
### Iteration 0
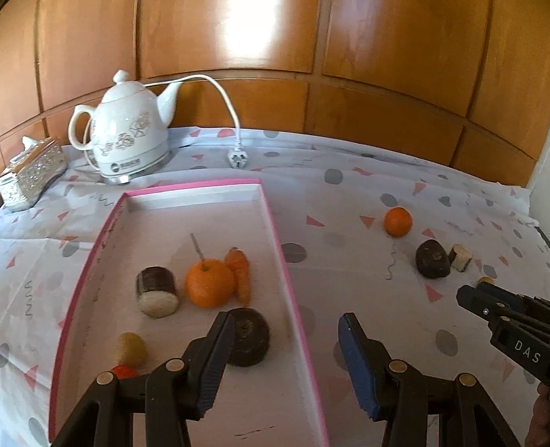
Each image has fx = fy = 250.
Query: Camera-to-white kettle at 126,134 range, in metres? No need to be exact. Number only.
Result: 0.33
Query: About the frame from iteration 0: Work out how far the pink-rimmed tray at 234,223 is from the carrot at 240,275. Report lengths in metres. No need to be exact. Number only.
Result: 0.09
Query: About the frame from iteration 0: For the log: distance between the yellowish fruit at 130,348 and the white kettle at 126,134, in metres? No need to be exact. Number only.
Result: 0.33

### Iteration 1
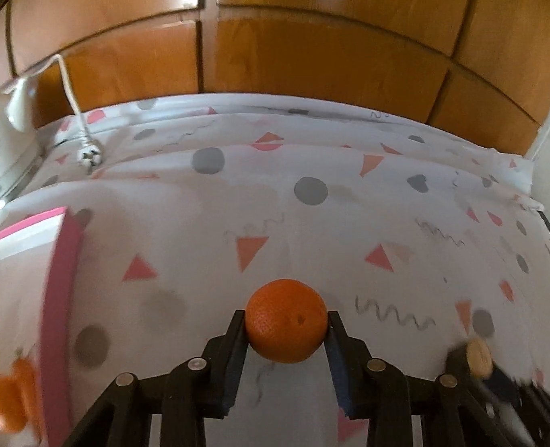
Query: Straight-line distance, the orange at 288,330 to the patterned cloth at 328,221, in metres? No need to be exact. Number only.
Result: 0.13
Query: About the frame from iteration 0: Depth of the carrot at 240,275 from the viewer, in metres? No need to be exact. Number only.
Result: 0.20
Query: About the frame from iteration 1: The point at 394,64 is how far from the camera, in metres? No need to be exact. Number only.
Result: 0.29
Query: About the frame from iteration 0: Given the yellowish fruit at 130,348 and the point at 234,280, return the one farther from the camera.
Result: point at 234,280
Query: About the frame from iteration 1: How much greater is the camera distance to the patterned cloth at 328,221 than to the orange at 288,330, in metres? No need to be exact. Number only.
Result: 0.11
